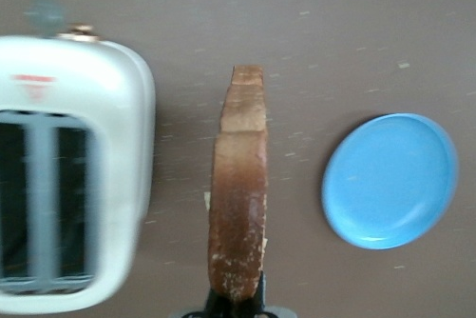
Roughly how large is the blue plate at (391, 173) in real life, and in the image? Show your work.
Real span ≈ 19.4 cm
Edge pixels: (390, 115), (390, 248)
Apparent span = 248 - 115 = 133 px
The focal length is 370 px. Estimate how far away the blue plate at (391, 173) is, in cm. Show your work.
Depth = focal length * real span / apparent span = 370 * 19.4 / 133 = 54.0 cm
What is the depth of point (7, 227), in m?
0.283
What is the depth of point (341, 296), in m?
0.571
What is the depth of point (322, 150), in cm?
49.8
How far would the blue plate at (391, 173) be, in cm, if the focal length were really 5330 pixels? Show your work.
Depth = focal length * real span / apparent span = 5330 * 19.4 / 133 = 777.5 cm
